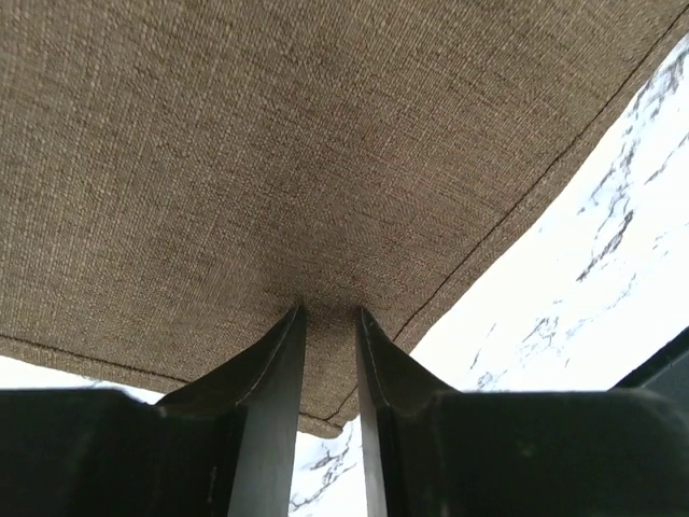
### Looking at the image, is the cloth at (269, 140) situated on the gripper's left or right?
left

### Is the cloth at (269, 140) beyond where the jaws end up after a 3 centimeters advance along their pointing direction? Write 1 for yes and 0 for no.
0

